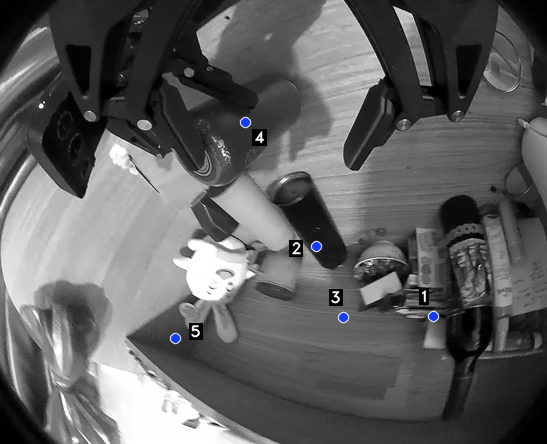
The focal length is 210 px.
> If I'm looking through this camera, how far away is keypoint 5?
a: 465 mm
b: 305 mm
a
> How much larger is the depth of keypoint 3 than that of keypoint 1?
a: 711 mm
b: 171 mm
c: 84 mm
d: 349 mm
b
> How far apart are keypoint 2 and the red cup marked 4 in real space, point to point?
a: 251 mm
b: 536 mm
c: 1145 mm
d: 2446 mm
a
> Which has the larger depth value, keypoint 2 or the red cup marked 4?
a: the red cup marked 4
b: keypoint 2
b
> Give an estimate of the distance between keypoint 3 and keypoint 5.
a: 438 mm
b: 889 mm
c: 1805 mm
a
